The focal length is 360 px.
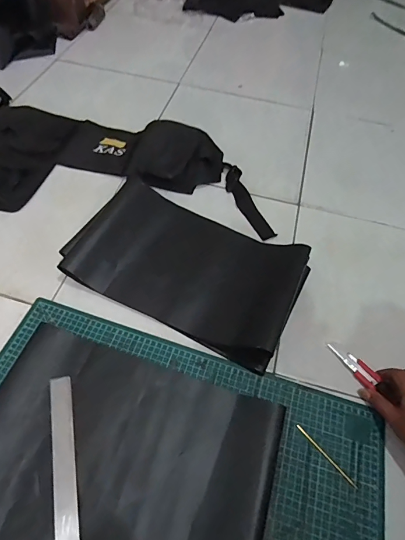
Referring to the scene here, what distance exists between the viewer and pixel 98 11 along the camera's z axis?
1.265 meters

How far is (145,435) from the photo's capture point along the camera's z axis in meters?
0.510

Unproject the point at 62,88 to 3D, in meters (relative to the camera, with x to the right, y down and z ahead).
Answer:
(-0.453, -0.586, 1.142)

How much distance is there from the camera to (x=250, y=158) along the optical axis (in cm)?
86.5

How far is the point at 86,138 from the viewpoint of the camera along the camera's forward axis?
2.898ft

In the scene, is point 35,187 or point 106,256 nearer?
point 106,256

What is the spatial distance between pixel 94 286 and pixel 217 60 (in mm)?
1119

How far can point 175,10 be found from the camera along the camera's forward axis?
132.1 cm

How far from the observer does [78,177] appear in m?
0.794

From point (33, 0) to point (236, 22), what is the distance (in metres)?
0.689

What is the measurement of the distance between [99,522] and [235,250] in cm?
47.9

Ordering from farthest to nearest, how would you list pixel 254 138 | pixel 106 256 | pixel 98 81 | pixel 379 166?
pixel 98 81 → pixel 379 166 → pixel 254 138 → pixel 106 256

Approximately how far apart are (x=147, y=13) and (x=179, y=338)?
131.7 centimetres

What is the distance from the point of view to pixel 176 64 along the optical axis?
141.3 centimetres

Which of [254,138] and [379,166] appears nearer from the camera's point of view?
[254,138]

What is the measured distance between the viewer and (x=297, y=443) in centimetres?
52.3

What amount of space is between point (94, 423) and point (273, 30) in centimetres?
151.5

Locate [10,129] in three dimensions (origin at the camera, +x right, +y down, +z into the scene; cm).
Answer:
(-47.2, -34.5, 86.3)

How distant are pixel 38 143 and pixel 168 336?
1.906 feet

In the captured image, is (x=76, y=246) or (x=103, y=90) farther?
(x=103, y=90)

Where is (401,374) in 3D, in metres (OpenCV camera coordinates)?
(0.296, 0.157, 0.545)

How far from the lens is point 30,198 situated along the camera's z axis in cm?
75.3

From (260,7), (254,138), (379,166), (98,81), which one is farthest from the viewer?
(260,7)
